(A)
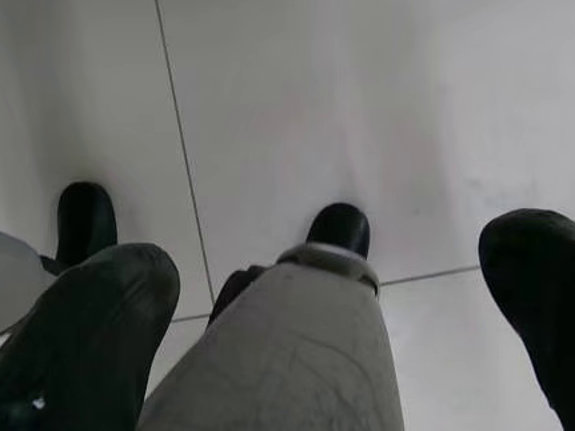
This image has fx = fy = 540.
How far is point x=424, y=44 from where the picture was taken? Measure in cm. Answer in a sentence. Its depth is about 58.6 centimetres.
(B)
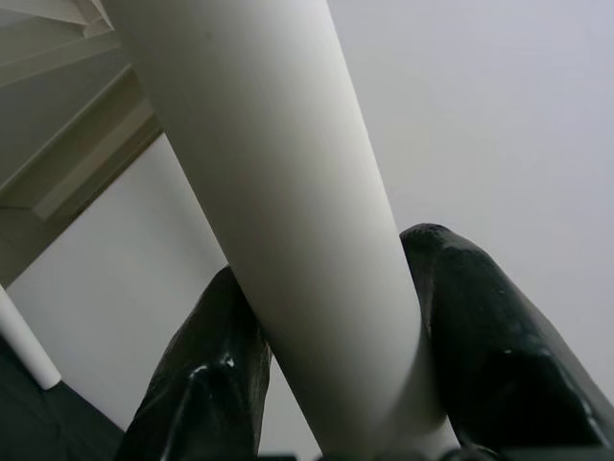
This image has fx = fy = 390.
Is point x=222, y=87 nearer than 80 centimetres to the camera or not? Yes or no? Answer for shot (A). yes
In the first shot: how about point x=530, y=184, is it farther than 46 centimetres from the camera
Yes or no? yes
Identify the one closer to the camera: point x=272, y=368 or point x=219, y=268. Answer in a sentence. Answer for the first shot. It's point x=272, y=368.
